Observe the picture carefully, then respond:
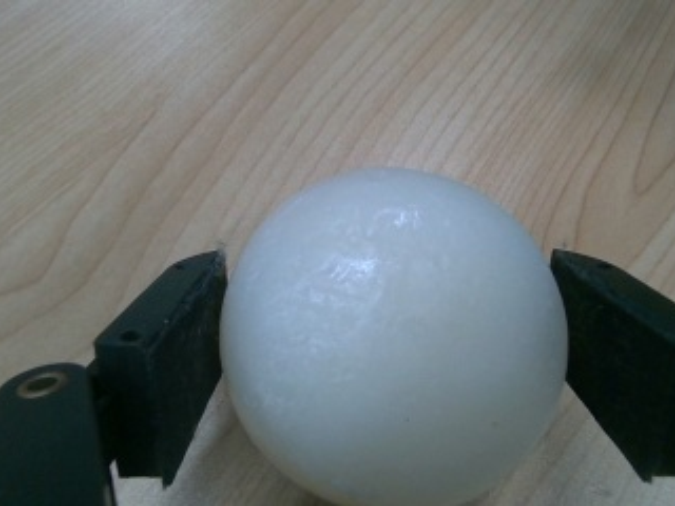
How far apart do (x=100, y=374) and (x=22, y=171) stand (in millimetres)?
94

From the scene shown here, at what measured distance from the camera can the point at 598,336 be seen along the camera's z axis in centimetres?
8.0

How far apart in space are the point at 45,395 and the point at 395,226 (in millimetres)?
55

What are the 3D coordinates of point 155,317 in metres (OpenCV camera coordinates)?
(-0.028, 0.010, 0.071)

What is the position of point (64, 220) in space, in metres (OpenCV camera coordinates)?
(-0.074, -0.009, 0.124)

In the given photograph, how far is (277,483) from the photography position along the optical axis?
0.100 metres

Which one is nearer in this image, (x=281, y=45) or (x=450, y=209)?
(x=450, y=209)

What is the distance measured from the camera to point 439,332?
0.225 ft

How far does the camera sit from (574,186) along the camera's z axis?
0.129m

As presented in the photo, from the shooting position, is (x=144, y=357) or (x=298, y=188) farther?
(x=298, y=188)

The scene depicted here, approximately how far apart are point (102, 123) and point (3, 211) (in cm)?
3.7

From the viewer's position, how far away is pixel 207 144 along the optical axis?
0.437ft

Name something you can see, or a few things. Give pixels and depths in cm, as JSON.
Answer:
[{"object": "smooth white ball", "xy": [393, 340], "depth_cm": 6.8}]

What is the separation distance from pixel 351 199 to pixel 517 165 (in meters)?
0.074

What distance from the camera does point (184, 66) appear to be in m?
0.144

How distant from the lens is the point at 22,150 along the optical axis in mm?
132

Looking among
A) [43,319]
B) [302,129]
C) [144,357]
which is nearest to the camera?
[144,357]

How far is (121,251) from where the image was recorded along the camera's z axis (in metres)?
0.120
